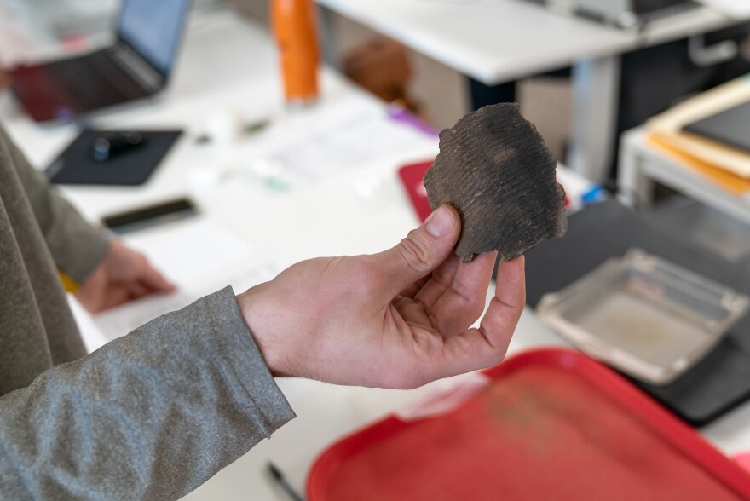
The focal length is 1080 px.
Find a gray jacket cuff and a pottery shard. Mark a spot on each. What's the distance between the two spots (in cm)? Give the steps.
Gray jacket cuff: at (248, 362), depth: about 75.6 cm
Pottery shard: at (498, 183), depth: about 74.1 cm
Offset in the image plane: about 21.2 cm
Depth offset = 75.6 - 74.1 = 1.5 cm
Straight-line distance = sqrt(offset in the image plane^2 + depth offset^2) = sqrt(21.2^2 + 1.5^2) = 21.3 cm
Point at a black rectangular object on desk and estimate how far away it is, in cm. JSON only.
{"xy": [112, 166], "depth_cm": 145.0}
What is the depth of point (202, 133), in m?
1.548
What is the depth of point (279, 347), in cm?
76.2
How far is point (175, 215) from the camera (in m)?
1.324
